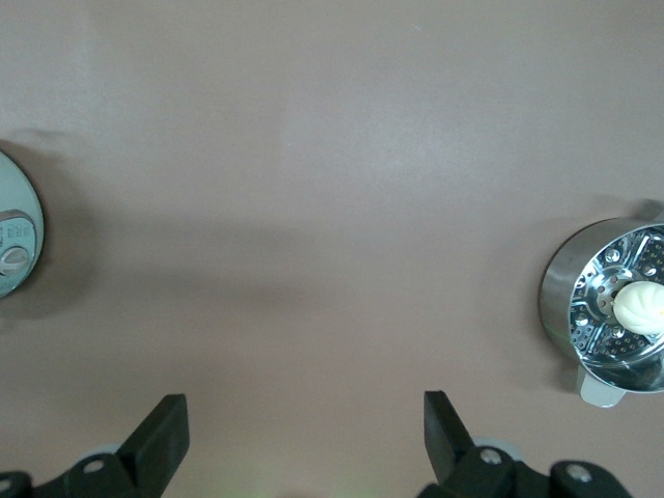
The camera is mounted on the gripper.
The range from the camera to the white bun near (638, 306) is 57.7cm.
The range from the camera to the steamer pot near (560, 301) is 55.2cm.
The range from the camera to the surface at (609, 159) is 57.4cm.
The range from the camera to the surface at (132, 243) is 60.0cm.
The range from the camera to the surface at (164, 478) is 12.7cm.
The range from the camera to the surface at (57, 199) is 59.0cm.
